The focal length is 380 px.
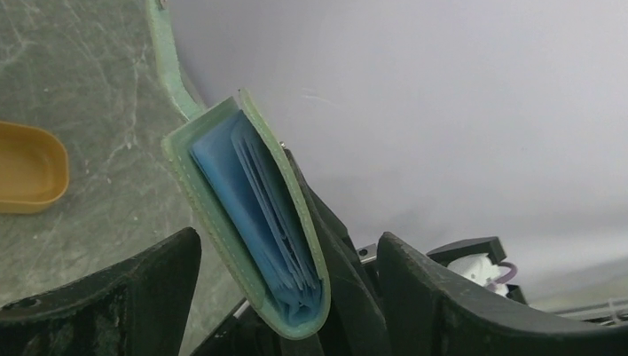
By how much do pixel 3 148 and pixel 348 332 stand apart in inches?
19.68

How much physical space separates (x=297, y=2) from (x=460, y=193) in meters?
0.444

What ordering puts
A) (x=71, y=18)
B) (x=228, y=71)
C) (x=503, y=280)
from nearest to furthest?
(x=503, y=280) < (x=71, y=18) < (x=228, y=71)

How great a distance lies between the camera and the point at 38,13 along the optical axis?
0.575 m

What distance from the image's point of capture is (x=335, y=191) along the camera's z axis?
2.574ft

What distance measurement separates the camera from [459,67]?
0.613 metres

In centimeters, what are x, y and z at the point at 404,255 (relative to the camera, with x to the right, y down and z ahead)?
(2.6, 2.2, 10.9)

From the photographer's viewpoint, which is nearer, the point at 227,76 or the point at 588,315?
the point at 588,315

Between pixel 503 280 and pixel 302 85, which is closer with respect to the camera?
pixel 503 280

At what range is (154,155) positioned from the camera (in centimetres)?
63.8

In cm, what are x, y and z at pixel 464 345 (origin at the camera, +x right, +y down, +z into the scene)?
(2.5, 2.8, 6.3)

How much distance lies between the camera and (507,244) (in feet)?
2.287

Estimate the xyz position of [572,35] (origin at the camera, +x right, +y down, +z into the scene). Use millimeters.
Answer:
(360, -198, 545)

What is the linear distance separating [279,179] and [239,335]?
54.9 centimetres

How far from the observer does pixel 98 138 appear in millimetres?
571

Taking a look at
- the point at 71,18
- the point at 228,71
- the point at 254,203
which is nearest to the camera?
the point at 254,203

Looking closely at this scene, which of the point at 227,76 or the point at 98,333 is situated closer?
the point at 98,333

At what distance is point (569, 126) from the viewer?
587 mm

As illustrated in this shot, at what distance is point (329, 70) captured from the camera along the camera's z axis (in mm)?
700

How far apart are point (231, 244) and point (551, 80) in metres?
0.616

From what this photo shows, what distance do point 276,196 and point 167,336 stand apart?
0.165 ft

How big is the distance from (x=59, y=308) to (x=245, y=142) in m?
0.059

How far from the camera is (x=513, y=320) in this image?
0.207 feet
